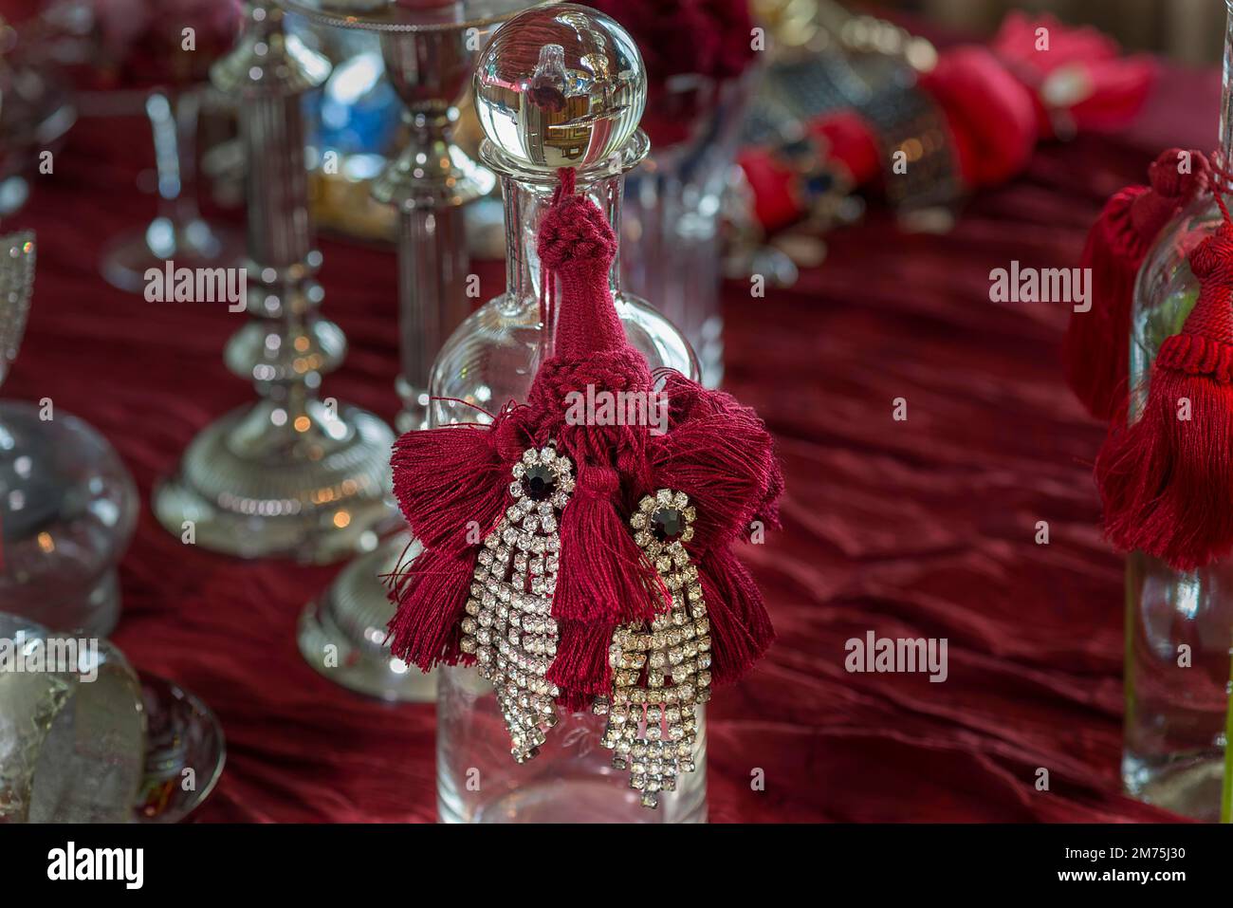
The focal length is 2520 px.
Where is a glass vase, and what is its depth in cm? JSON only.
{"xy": [479, 390], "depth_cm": 82.5}
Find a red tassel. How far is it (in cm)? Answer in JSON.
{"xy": [1120, 276], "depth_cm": 88.3}
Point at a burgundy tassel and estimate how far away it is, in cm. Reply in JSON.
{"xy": [598, 488], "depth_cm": 76.5}
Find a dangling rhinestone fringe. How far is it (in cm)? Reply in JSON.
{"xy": [521, 599], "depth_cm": 78.3}
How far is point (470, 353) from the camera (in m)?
0.827
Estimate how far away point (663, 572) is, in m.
0.780
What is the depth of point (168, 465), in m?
1.162
